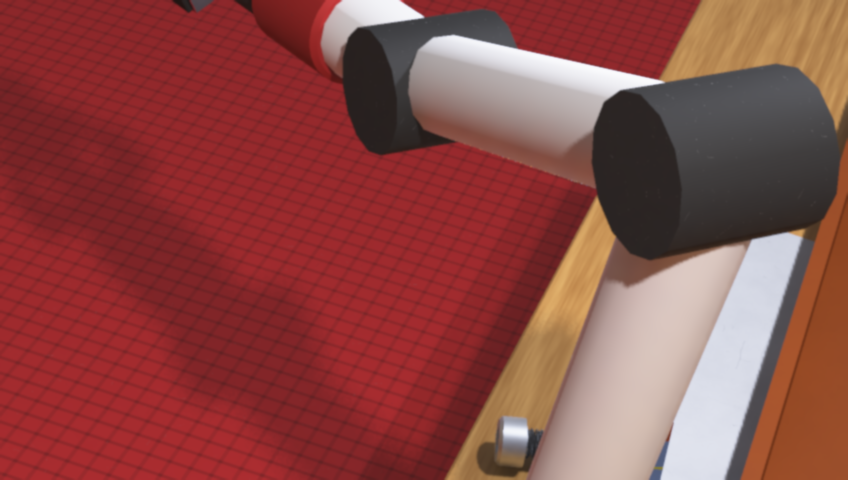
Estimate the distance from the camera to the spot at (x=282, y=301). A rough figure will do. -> 265 cm.
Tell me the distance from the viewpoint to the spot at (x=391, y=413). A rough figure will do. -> 251 cm.
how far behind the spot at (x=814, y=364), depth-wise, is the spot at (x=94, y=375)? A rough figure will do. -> 93 cm.
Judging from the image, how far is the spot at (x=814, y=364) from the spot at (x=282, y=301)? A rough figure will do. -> 115 cm.
